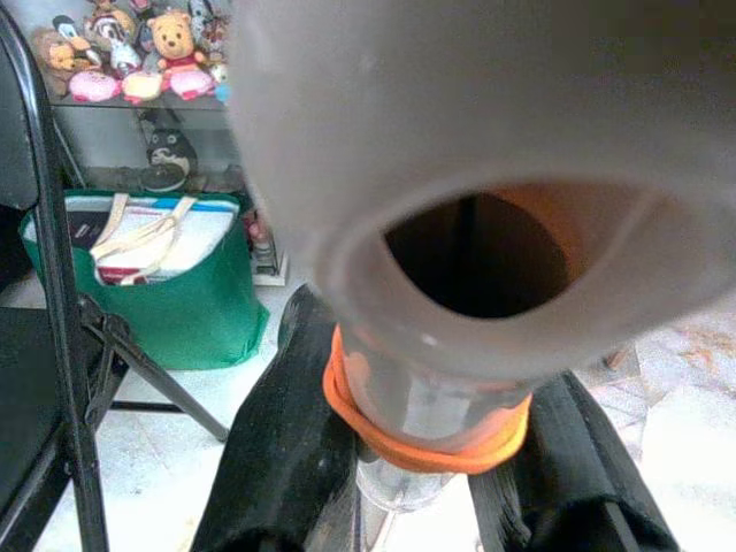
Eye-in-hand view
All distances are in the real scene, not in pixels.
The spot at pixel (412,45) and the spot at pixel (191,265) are 33 in apart.
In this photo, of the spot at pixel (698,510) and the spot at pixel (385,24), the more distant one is the spot at pixel (698,510).
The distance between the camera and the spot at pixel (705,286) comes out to 2 in.
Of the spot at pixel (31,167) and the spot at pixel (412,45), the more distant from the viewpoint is the spot at pixel (31,167).
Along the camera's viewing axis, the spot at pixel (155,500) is 30 in out.
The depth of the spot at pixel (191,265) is 32 in.
